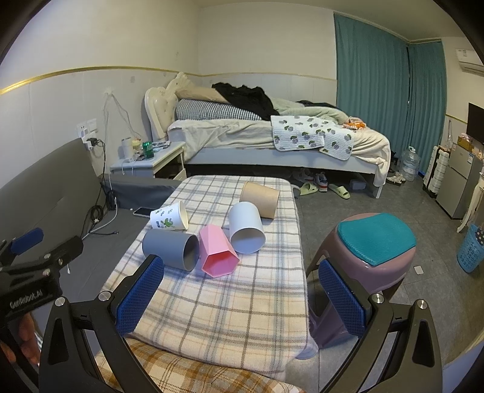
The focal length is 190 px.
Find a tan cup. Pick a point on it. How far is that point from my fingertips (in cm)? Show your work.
Where the fingertips would meet: pixel (243, 254), depth ≈ 12.9 cm
Tan cup: pixel (264, 197), depth ≈ 43.0 cm
Ahead = object depth - fingertip depth = 43.0 - 12.9 = 30.1 cm
Right of the fingertips ≈ 5.2 cm
Down from the fingertips ≈ -5.1 cm
Total distance = sqrt(ahead^2 + right^2 + down^2) = sqrt(30.1^2 + 5.2^2 + (-5.1)^2) = 31.0 cm
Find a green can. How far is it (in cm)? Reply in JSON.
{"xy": [147, 145], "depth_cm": 97.3}
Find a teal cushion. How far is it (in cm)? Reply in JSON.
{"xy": [378, 238], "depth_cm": 43.6}
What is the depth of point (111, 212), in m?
0.835
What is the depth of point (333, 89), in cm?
217.4
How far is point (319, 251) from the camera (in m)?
0.564
